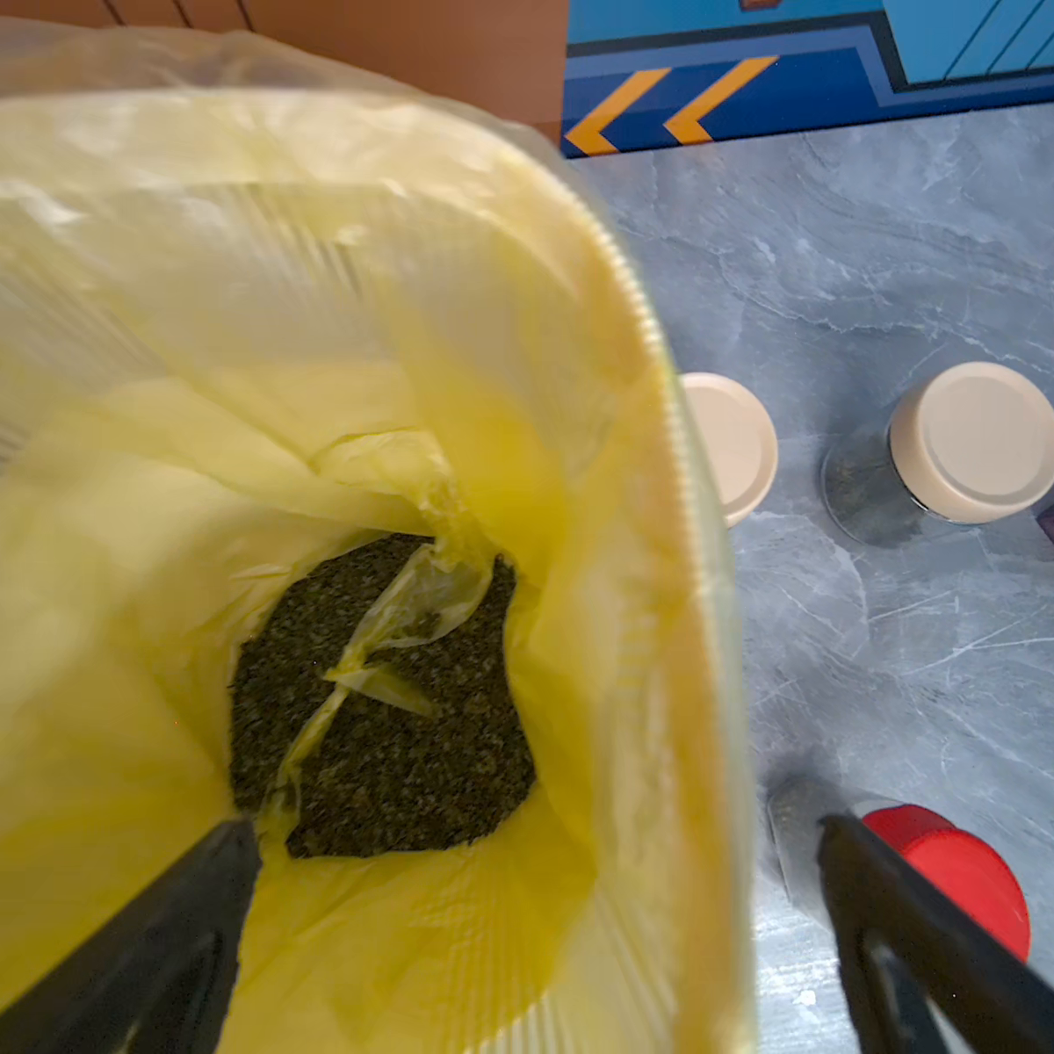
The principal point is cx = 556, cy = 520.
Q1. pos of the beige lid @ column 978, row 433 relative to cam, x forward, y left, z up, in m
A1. 0.322, -0.239, 0.043

